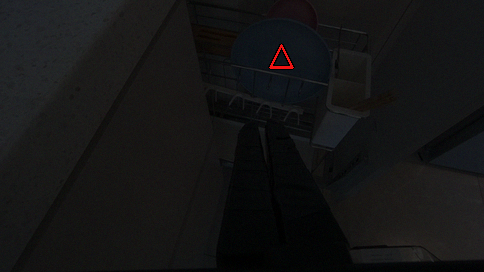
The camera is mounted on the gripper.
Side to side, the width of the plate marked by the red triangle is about 199 millimeters.
